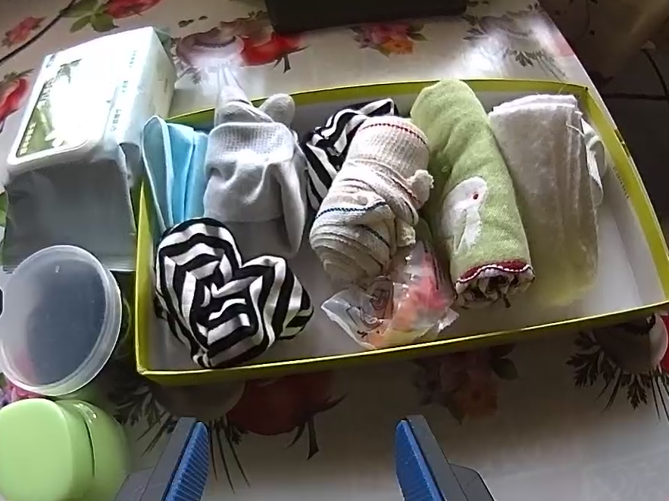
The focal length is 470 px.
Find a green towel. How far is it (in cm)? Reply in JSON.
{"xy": [473, 208], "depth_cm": 19.5}
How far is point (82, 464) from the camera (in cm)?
17.5
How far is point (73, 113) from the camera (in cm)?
22.4
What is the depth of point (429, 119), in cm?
21.7
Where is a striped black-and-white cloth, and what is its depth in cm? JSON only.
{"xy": [225, 307], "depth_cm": 20.1}
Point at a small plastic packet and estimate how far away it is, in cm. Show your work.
Location: (402, 307)
Endpoints: (376, 277), (418, 340)
Size in pixels = sqrt((418 - 376)^2 + (340 - 277)^2) = 76 px
Physical size ≈ 3.4 cm
Distance = focal length * physical size / size in pixels = 470 * 3.4 / 76 = 21.0 cm
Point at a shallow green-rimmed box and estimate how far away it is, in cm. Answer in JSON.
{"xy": [638, 283], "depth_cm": 22.4}
